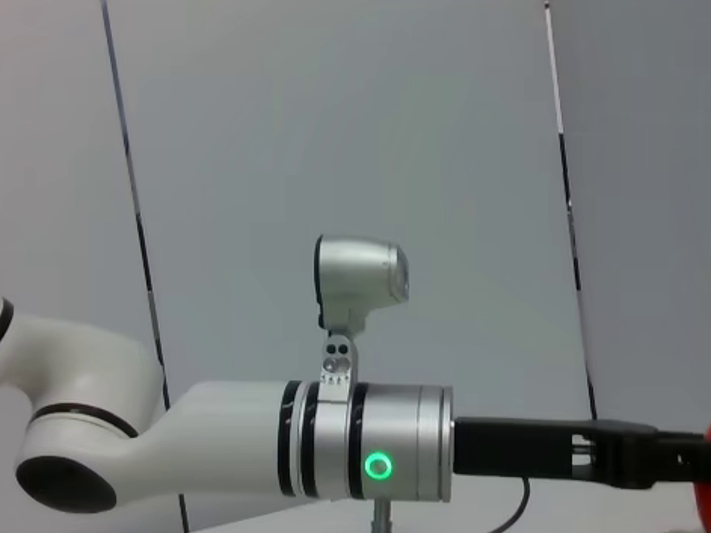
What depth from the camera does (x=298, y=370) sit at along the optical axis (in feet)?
2.802

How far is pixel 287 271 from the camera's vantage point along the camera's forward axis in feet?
2.764

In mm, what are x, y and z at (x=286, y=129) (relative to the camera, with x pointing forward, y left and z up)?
(830, 63, 125)

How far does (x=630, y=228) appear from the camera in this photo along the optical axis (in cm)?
79.9

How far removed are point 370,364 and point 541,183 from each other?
9.51 inches

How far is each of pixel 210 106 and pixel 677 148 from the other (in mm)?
398

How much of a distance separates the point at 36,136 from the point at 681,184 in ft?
1.750

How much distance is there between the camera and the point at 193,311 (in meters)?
0.829

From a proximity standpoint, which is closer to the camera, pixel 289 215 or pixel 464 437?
pixel 464 437

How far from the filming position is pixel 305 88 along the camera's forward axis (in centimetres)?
83.0

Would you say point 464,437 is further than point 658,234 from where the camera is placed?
No

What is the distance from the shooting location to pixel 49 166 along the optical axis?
0.791 metres

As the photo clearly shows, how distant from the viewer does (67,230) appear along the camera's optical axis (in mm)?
799

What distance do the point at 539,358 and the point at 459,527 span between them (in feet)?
0.730

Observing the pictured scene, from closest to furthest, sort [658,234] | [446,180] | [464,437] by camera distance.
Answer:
[464,437], [658,234], [446,180]

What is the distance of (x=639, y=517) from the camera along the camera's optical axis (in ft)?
2.343

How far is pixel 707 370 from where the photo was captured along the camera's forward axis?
0.727 m

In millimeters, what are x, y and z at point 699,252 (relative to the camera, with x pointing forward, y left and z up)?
(710, -269, 11)

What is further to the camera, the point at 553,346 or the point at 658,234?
the point at 553,346

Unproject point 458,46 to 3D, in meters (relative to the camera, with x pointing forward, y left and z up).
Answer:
(0.855, -0.097, 0.208)

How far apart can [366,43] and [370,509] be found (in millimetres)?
418

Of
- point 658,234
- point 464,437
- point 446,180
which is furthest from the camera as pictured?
point 446,180

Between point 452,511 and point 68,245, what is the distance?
15.69 inches
